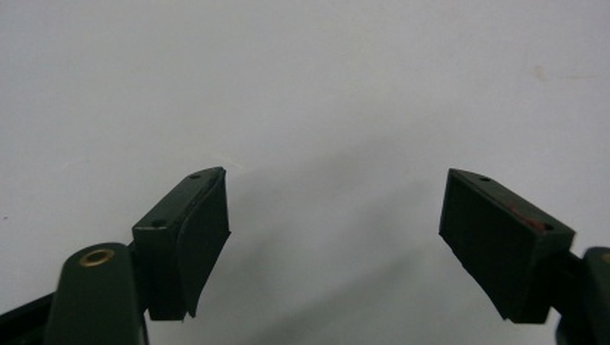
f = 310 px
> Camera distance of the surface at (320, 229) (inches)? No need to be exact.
Roughly 5 inches.
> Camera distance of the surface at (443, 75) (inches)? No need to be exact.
Roughly 6 inches.
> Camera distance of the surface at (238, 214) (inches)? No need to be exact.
Roughly 5 inches.
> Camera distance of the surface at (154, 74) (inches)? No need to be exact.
Roughly 6 inches.
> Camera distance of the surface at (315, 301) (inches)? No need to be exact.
Roughly 4 inches.
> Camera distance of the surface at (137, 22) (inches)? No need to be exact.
Roughly 7 inches.
